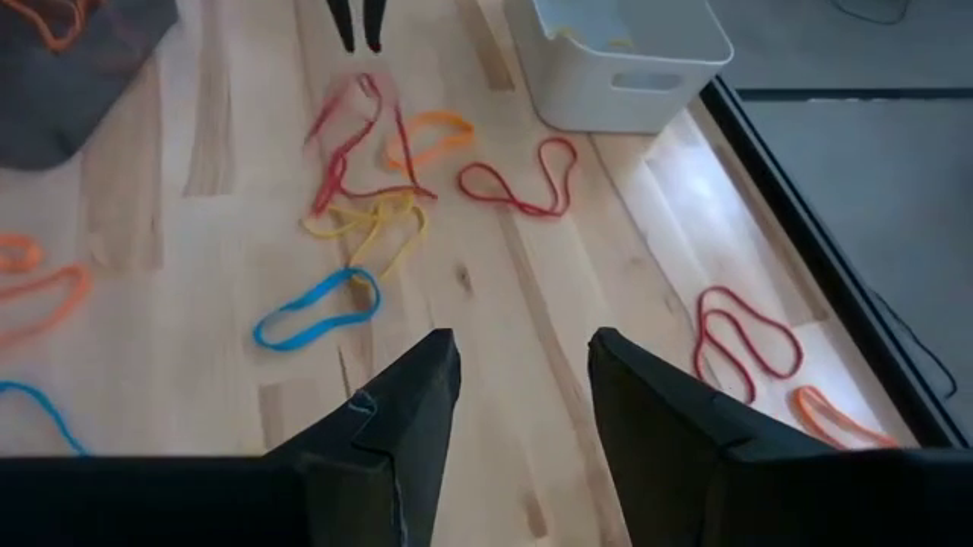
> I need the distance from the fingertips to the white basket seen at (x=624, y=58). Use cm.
29.4cm
